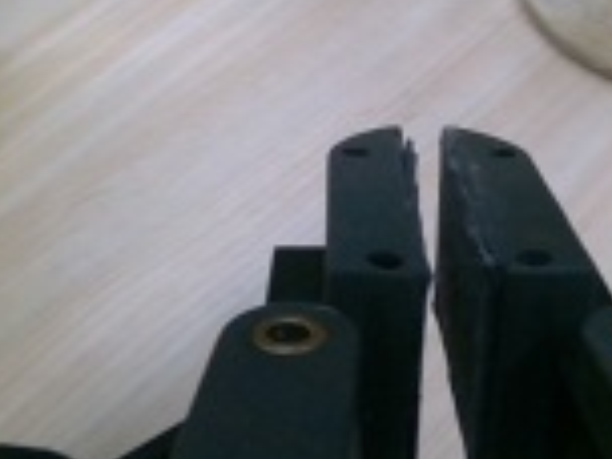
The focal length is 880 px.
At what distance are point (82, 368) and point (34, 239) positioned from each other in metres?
0.032

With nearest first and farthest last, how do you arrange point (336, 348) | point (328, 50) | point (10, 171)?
point (336, 348), point (10, 171), point (328, 50)

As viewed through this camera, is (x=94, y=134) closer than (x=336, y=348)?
No

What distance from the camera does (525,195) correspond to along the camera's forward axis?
93 mm

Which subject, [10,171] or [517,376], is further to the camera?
[10,171]

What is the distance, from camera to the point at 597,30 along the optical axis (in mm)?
218

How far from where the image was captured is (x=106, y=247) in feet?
0.601

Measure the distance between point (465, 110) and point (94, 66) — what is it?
8.8cm

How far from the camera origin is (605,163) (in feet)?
0.651

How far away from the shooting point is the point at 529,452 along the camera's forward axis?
0.265ft

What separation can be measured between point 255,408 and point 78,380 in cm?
11.2

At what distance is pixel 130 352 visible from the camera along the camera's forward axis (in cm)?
17.1

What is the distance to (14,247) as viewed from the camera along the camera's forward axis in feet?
0.599

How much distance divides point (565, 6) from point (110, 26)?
116 mm

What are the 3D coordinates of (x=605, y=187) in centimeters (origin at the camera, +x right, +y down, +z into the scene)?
(6.8, -1.0, 19.5)

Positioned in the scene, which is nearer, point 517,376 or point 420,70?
point 517,376

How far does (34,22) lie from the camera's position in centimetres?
21.7

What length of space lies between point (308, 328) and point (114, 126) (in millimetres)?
137

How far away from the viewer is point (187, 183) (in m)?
0.192

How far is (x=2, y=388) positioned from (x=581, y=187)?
128 mm

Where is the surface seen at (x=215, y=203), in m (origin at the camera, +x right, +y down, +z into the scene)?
(-0.019, -0.006, 0.190)

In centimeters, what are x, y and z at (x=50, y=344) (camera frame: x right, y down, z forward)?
(-4.9, 2.2, 17.1)

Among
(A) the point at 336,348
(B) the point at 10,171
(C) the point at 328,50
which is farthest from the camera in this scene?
(C) the point at 328,50
